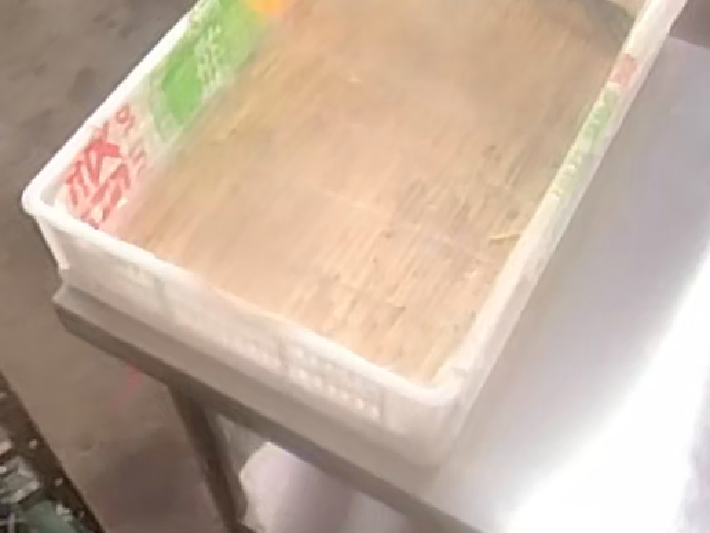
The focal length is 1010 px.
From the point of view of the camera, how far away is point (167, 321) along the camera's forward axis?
35.70 inches

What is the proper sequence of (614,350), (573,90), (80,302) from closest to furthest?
(80,302) → (573,90) → (614,350)

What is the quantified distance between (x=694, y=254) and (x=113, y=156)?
2.159 ft

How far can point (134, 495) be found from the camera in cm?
182.1

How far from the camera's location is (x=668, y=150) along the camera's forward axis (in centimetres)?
109.7

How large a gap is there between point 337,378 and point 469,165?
0.287 metres

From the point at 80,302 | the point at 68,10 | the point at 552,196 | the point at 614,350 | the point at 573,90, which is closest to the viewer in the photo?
the point at 552,196

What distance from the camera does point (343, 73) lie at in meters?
1.092

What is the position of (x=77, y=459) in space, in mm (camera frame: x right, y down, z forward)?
(-518, 354, 1881)

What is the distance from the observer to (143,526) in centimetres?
179.9

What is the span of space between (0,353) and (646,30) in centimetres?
147.2

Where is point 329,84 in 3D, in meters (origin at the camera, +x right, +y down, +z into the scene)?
(-0.029, -0.198, 1.080)

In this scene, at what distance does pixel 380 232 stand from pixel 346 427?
0.196 metres

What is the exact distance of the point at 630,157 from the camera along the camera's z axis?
1.119 m

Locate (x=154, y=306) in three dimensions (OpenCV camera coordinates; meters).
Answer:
(-0.177, 0.033, 0.884)

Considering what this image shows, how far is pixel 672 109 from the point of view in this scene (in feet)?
3.541

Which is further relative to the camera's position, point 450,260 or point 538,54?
point 538,54

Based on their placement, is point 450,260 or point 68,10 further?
point 68,10

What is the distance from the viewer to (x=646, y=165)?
43.84 inches

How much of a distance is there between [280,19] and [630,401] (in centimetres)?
64.1

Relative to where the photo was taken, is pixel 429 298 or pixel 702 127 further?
pixel 702 127

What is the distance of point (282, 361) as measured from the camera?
826 mm

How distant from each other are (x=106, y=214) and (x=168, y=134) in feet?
0.337
